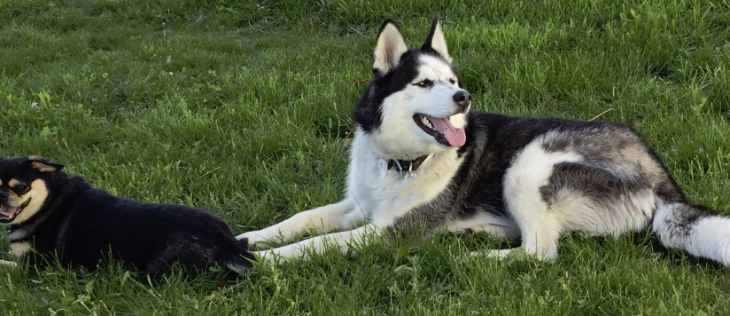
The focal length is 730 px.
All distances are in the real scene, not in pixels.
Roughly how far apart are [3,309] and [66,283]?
0.88 feet

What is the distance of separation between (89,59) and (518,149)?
4.43m

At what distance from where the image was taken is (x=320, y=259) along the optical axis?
3349 millimetres

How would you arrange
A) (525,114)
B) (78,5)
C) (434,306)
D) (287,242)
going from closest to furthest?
(434,306)
(287,242)
(525,114)
(78,5)

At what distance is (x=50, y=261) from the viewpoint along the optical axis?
3.41 m

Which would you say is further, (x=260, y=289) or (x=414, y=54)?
(x=414, y=54)

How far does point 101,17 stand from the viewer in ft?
25.5

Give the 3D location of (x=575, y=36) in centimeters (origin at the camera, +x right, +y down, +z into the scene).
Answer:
(166, -95, 582)

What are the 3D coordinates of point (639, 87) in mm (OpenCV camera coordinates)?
(1874, -481, 5043)

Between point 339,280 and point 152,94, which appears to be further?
point 152,94

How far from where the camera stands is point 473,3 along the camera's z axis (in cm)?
664

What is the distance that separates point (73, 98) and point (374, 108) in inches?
118

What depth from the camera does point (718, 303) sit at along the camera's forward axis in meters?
2.89

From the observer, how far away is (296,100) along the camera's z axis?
5.31 m

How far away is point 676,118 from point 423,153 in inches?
74.3

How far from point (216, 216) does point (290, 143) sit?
53.4 inches

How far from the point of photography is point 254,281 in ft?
10.6

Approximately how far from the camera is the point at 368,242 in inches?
136

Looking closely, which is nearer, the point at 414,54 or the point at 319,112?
the point at 414,54

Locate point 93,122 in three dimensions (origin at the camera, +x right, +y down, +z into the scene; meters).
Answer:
(-1.91, -0.25, 5.15)

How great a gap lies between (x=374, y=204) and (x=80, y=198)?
4.80 ft

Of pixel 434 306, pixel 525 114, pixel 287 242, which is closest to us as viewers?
pixel 434 306

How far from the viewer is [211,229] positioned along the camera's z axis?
3327mm
